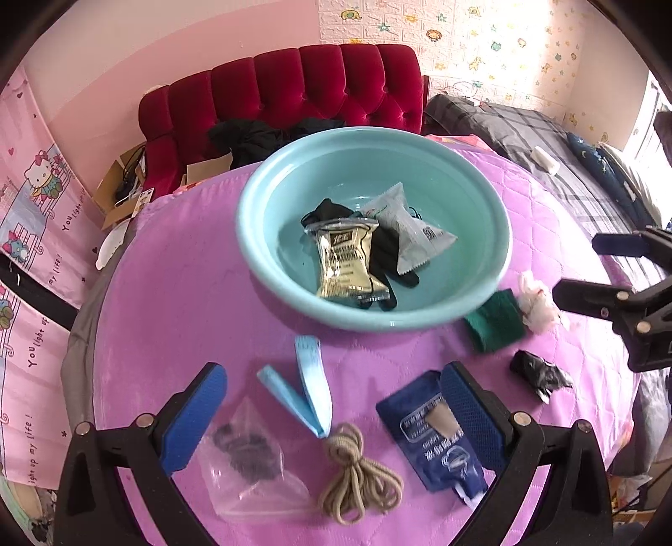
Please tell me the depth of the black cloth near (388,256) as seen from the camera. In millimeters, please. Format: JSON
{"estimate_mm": 273}
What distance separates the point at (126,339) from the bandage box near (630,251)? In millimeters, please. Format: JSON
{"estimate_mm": null}
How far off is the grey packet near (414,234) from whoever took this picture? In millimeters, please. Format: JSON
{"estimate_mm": 249}
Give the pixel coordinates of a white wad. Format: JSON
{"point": [537, 303]}
